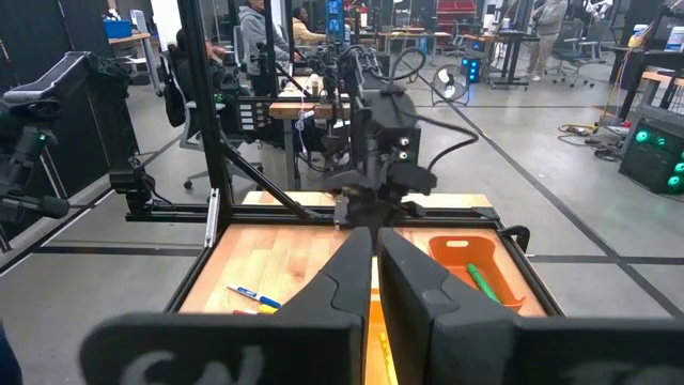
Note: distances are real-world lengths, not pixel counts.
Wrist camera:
spatial distance pixel column 506, row 54 to pixel column 472, row 120 - 1.58 m
excess range of pixel column 506, row 54 relative to pixel column 503, row 236 - 4.21 m
pixel column 500, row 202 minus pixel column 208, row 210 depth - 1.65 m
pixel column 148, row 119 camera distance - 4.30 m
nearest pick (pixel column 596, row 303, pixel column 472, row 120) - Pixel column 596, row 303
